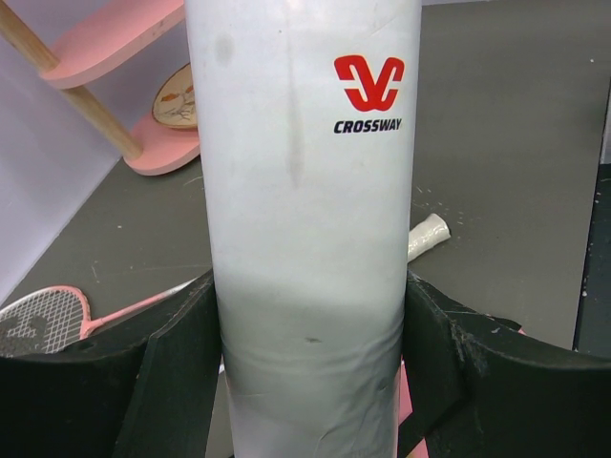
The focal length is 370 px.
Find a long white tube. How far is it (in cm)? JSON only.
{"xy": [306, 85], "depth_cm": 8.1}
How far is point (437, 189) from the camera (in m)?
0.431
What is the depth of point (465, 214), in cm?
40.3
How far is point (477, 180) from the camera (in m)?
0.420
